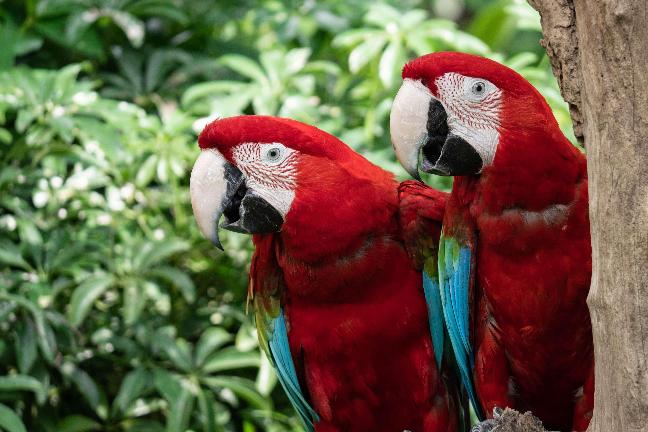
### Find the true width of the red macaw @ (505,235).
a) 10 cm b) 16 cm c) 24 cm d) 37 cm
b)

